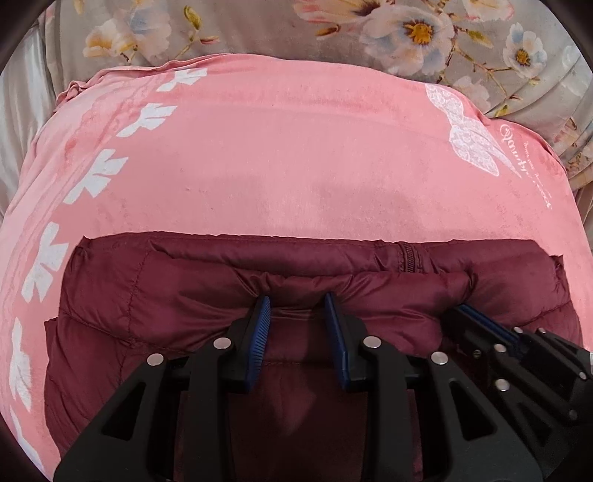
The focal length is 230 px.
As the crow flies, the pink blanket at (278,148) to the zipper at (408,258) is 19 centimeters.
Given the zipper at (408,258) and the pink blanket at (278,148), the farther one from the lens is the pink blanket.
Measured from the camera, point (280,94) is 34 centimeters away.
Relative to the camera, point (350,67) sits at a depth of 36 centimeters.
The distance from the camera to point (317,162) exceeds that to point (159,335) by 14 centimeters.
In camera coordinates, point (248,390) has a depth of 6 centimeters.
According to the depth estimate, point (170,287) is 10 centimeters from the camera.
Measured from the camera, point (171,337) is 10 centimeters away.
